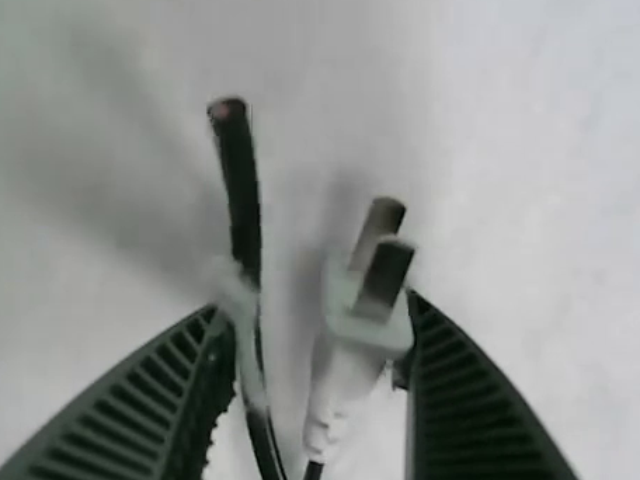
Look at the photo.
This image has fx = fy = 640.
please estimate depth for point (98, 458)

87 millimeters

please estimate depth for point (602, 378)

155 millimeters

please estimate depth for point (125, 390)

97 millimeters

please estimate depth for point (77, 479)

84 millimeters

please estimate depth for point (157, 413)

95 millimeters

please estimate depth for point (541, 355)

152 millimeters

